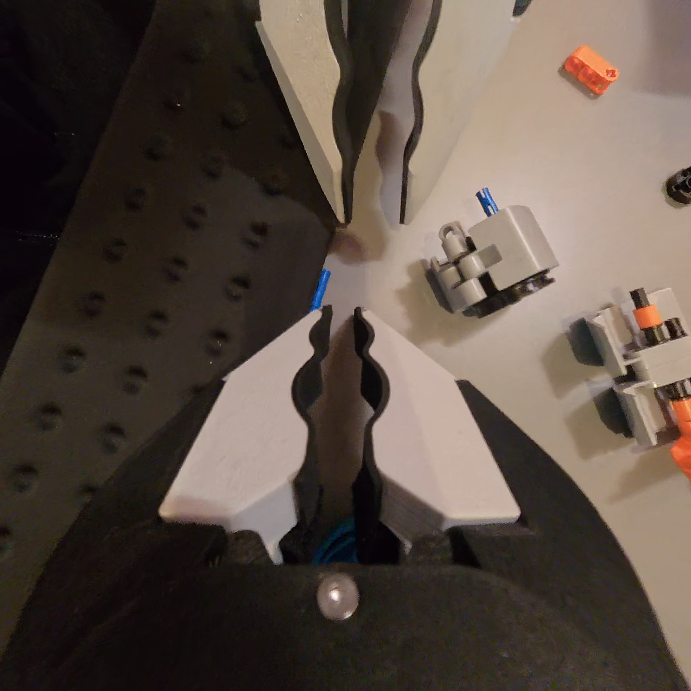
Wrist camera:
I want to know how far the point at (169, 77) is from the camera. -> 14.4 cm
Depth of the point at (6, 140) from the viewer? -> 12.7 cm
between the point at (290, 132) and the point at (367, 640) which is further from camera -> The point at (290, 132)
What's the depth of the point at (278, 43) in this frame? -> 10.1 cm
